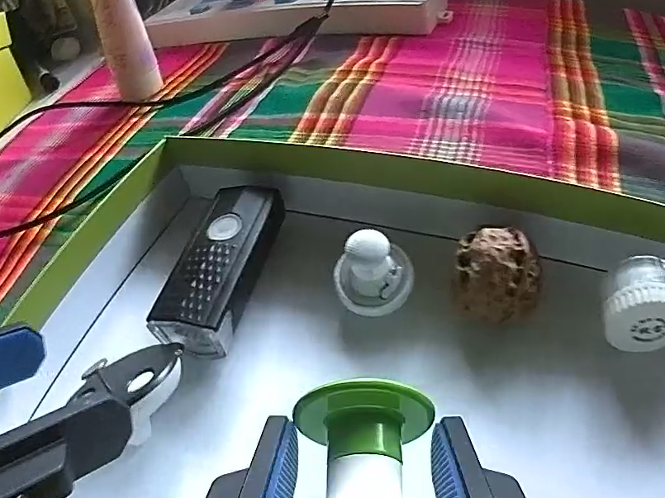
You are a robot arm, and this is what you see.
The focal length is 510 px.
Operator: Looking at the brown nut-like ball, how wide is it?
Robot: Maybe 26 mm.
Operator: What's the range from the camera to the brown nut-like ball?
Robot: About 141 mm.
